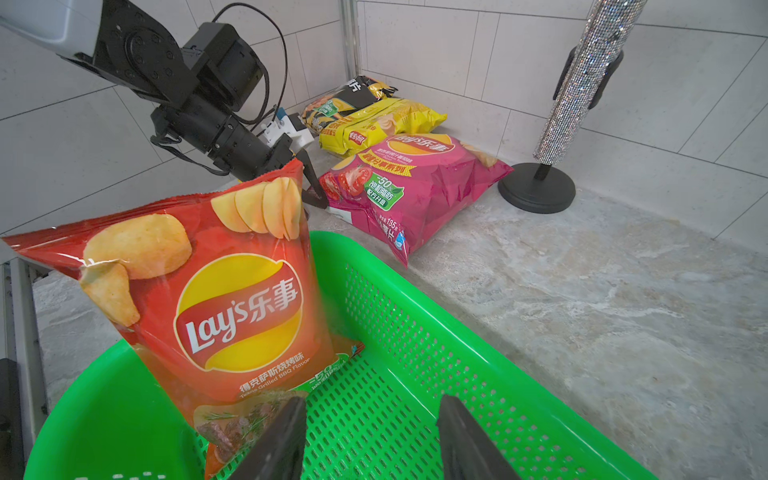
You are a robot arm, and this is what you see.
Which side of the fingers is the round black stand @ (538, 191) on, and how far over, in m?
Measured sideways from the fingers, the position of the round black stand @ (538, 191) is 0.257 meters right.
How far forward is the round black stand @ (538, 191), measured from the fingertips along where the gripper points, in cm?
The axial distance from the jaws to the round black stand @ (538, 191) is 35.7 centimeters.
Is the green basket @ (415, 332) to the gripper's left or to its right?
Aligning the TCP with the green basket @ (415, 332) requires a shift to the right.
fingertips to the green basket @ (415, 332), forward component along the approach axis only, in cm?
Along the gripper's pointing direction, the green basket @ (415, 332) lies ahead of the fingertips by 11.2 centimeters.
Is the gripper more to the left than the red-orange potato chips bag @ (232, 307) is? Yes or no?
No.
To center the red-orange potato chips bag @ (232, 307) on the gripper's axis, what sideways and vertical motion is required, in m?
The sideways and vertical offset from the gripper's axis to the red-orange potato chips bag @ (232, 307) is 0.097 meters left and 0.025 meters down.
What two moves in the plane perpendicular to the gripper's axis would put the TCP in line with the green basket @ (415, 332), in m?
The alignment correction needed for the green basket @ (415, 332) in gripper coordinates is 0.034 meters right and 0.067 meters down.
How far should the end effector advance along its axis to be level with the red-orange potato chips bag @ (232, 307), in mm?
Moving straight along its axis, the tool tip reaches the level of the red-orange potato chips bag @ (232, 307) after 87 millimeters.
